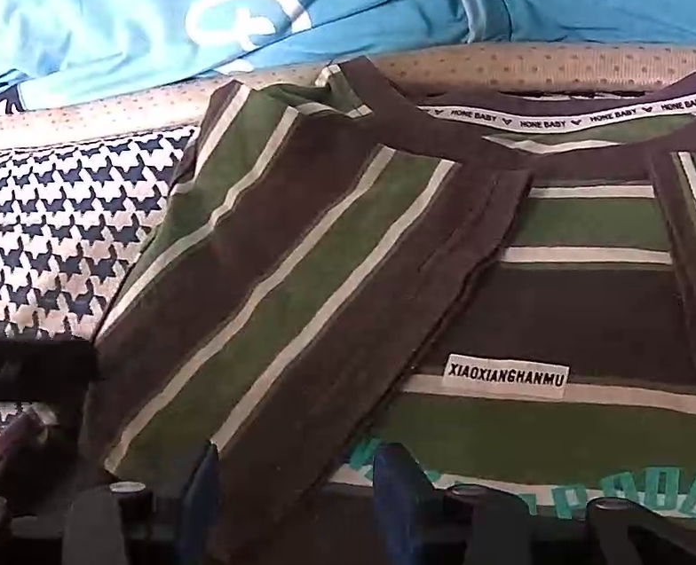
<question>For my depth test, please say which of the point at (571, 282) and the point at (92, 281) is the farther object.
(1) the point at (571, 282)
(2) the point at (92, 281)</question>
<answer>2</answer>
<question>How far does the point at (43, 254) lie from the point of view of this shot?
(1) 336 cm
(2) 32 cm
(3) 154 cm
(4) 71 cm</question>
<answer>2</answer>
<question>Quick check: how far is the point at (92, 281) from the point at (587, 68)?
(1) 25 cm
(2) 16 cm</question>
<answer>1</answer>
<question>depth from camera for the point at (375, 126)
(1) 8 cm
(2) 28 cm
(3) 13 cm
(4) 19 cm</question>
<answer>2</answer>
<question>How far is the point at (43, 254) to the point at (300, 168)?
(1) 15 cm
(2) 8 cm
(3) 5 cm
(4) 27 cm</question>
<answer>1</answer>
